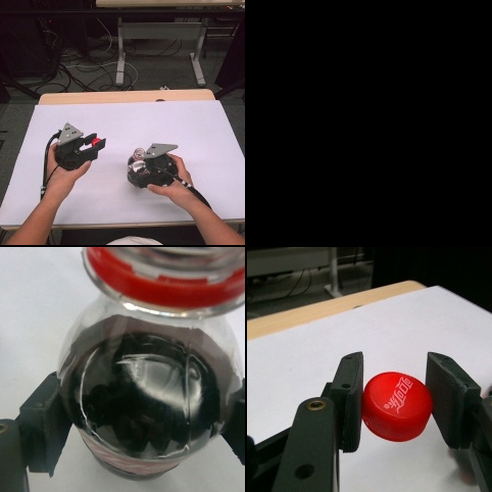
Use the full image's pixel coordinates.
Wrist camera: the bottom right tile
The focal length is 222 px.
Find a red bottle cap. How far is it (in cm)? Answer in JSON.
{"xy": [397, 405], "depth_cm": 9.1}
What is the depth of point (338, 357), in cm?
37.8
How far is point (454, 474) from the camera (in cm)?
26.0
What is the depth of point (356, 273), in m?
2.137
